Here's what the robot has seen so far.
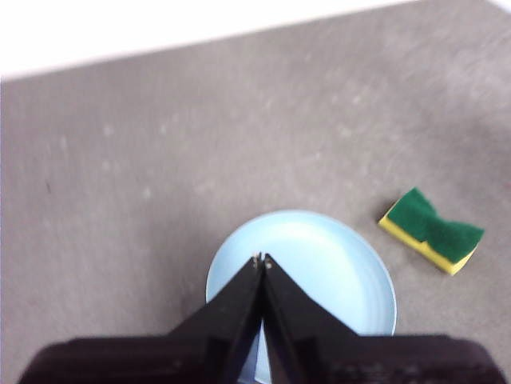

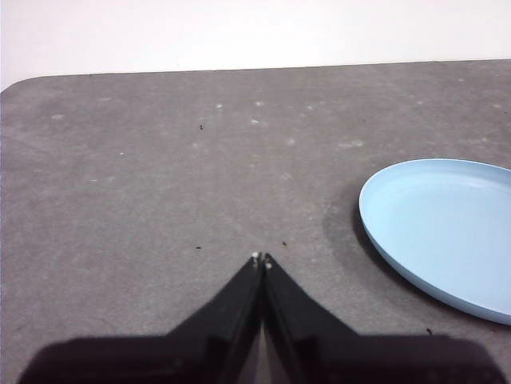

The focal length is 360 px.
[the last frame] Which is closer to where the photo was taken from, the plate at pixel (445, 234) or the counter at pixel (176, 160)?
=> plate
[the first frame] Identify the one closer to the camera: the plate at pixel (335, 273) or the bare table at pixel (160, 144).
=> plate
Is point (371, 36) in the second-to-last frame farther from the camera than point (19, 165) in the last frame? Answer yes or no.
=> Yes
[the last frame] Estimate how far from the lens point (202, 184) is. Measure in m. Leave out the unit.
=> 0.383
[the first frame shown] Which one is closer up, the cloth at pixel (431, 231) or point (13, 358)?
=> point (13, 358)
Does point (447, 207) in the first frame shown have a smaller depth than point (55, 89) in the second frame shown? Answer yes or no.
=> Yes
